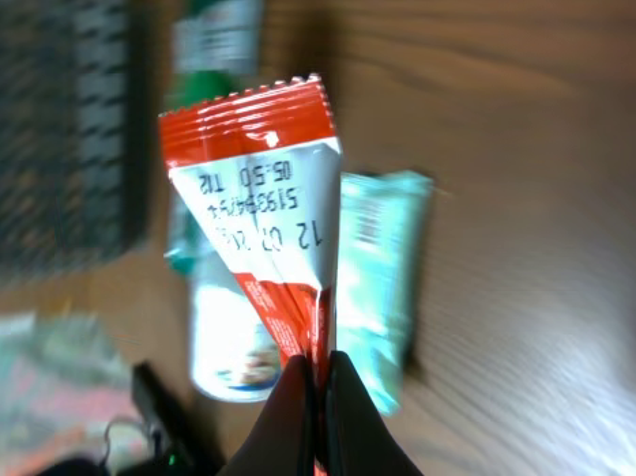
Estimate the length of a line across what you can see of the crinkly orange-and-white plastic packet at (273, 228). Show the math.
True size ≈ 5.7 cm
Opposite edges: (234, 94), (320, 385)
Size in pixels = √((320 - 234)² + (385 - 94)²) = 303 px
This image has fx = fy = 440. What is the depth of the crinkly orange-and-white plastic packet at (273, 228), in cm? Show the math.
Distance from the camera = focal length · true size / size in pixels = 440 · 5.7 / 303 = 8.3 cm
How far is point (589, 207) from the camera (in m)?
0.176
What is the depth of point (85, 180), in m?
0.521
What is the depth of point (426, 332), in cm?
24.2
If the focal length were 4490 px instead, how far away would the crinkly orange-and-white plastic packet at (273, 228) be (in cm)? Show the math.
Distance from the camera = focal length · true size / size in pixels = 4490 · 5.7 / 303 = 84.5 cm
